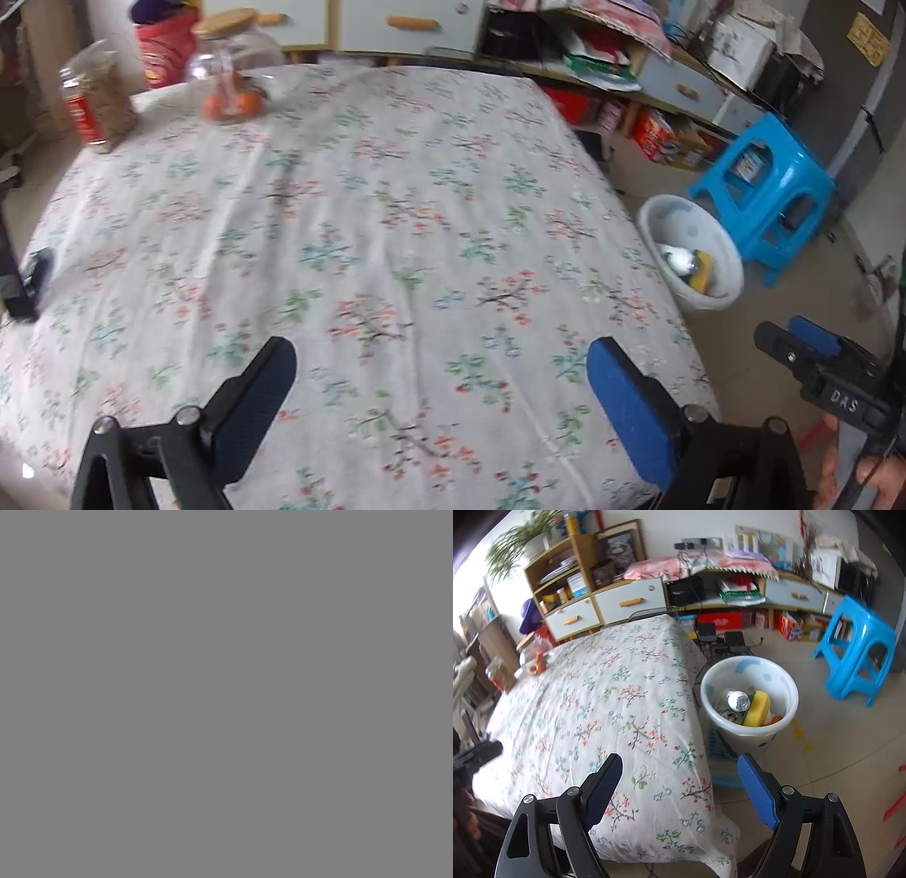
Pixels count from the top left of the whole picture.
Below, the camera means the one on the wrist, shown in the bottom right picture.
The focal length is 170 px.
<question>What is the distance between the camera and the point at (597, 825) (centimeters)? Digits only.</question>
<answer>17.2</answer>
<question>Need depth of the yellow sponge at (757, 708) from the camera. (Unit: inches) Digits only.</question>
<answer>11.3</answer>
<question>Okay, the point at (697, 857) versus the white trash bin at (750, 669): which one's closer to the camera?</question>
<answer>point at (697, 857)</answer>
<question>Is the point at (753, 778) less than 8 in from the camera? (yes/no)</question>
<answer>Yes</answer>
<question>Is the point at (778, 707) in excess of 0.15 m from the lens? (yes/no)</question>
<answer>Yes</answer>
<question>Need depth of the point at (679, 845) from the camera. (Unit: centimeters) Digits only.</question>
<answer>15.7</answer>
